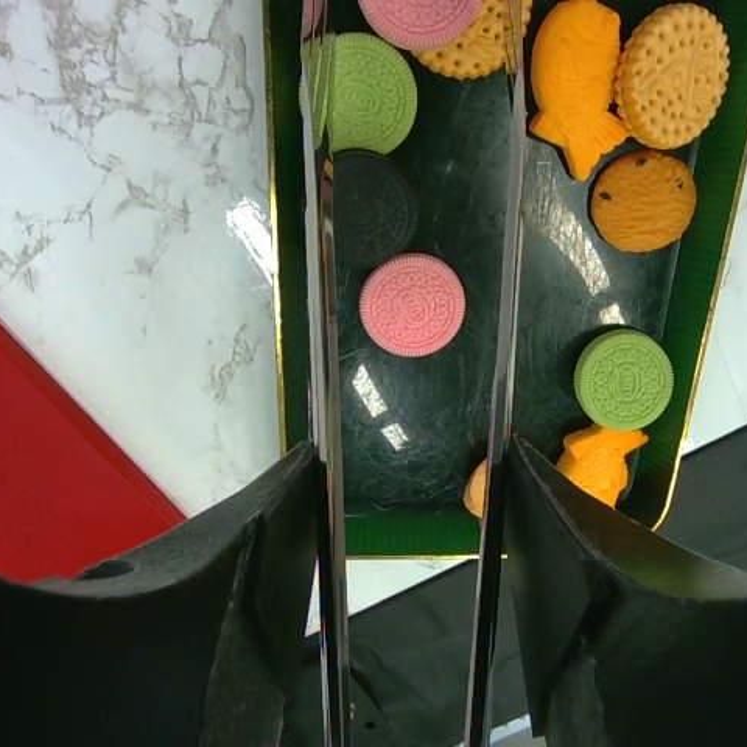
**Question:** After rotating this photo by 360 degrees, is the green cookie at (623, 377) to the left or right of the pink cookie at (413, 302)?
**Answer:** Right.

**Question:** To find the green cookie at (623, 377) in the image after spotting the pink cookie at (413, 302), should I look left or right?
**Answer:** Right.

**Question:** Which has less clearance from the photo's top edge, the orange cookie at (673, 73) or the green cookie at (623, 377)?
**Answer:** The orange cookie.

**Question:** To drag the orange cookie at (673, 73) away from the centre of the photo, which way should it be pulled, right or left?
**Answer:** Right.

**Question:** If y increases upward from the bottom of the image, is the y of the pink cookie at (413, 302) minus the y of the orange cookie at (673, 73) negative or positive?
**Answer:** Negative.

